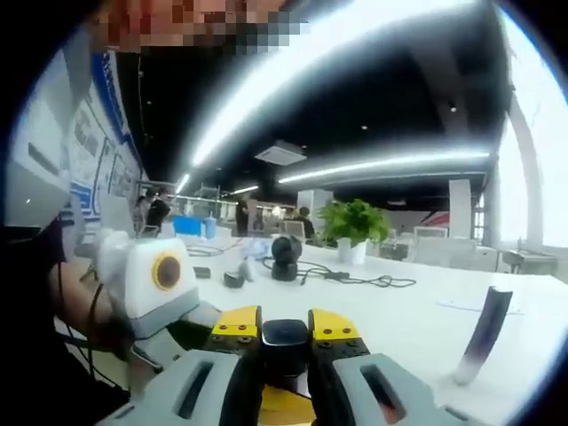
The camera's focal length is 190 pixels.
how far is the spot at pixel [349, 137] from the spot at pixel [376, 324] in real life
Around 3.45 metres.
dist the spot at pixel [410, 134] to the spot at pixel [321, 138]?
Approximately 1.69 metres.
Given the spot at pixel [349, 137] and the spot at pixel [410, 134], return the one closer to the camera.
Closer: the spot at pixel [410, 134]
